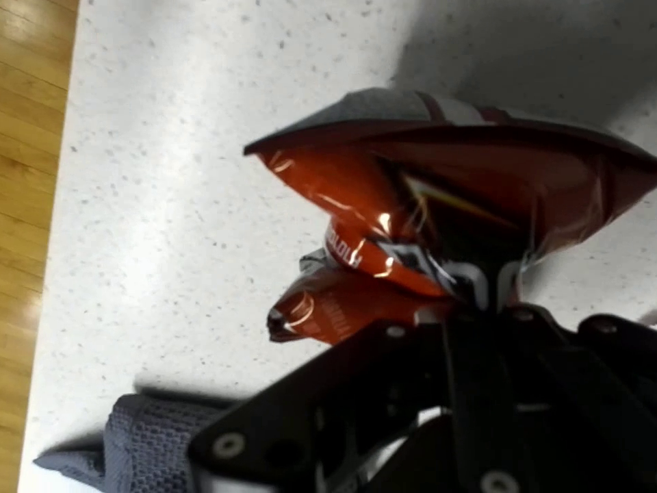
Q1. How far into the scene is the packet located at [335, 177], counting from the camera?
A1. about 0.13 meters

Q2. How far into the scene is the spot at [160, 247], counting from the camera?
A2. about 0.24 meters

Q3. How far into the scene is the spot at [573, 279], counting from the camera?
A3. about 0.22 meters

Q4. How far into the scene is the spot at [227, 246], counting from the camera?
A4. about 0.24 meters

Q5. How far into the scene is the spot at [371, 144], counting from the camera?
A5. about 0.13 meters

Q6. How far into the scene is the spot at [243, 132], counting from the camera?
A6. about 0.21 meters

